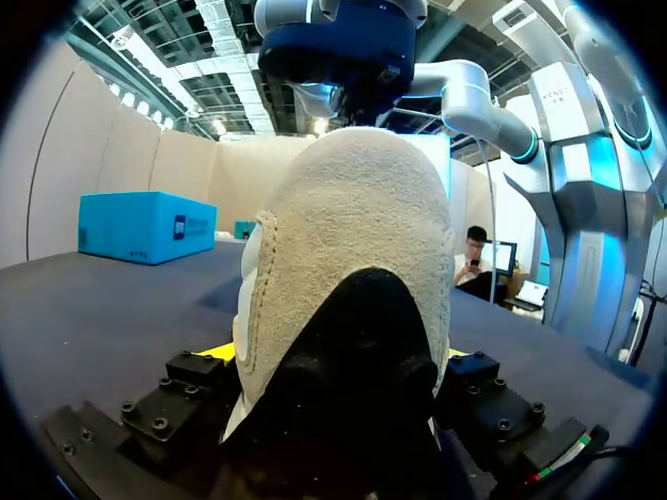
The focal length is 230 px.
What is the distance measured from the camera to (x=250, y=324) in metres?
0.064

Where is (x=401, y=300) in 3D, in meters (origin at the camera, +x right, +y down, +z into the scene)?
(0.019, 0.014, 0.060)

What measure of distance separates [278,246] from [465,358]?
0.283ft

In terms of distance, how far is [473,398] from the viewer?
51 millimetres

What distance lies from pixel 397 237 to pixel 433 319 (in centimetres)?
2.9

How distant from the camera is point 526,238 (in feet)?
6.872

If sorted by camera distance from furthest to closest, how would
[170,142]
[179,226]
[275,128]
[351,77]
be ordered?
[275,128] > [170,142] > [179,226] > [351,77]

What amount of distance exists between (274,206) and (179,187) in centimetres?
280.5

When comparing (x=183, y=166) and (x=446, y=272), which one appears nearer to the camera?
(x=446, y=272)

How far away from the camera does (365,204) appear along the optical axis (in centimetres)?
6.7

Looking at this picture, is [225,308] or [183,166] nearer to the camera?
[225,308]

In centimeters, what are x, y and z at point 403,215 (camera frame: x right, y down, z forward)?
(2.2, -1.1, 6.8)

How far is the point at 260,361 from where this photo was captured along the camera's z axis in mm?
61

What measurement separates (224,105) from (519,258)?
20.892ft

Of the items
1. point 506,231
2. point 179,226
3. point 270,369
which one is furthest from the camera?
point 506,231

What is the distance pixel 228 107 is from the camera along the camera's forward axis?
13.697 ft

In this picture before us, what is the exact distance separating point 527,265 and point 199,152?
4312 millimetres

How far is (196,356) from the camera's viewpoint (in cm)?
6.9

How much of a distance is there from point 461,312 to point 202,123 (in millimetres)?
6270

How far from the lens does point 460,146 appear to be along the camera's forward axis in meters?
3.627

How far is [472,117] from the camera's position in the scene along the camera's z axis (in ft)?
1.161

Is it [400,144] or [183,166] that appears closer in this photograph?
[400,144]

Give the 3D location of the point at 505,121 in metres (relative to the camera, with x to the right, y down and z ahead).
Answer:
(0.411, -0.316, 0.357)
